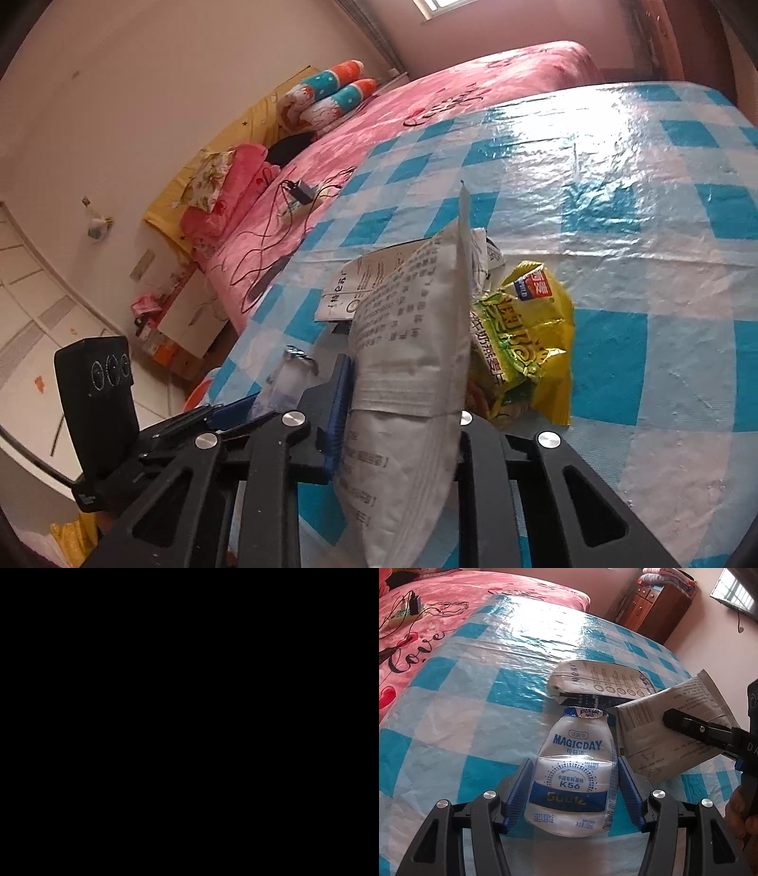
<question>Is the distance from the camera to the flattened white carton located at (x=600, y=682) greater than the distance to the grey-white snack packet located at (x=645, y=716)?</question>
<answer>Yes.</answer>
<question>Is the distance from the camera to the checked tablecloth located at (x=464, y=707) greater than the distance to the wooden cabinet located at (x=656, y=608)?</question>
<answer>No.</answer>
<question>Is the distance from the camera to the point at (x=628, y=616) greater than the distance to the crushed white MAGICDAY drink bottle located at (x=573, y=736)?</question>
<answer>Yes.</answer>
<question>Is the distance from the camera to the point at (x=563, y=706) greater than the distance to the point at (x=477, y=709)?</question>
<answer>Yes.</answer>
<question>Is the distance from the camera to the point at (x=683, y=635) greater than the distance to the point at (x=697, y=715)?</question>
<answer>Yes.</answer>
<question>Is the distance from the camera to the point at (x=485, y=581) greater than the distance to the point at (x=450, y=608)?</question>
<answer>Yes.</answer>
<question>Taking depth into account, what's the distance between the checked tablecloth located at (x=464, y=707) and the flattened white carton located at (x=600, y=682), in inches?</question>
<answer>5.7 inches.</answer>
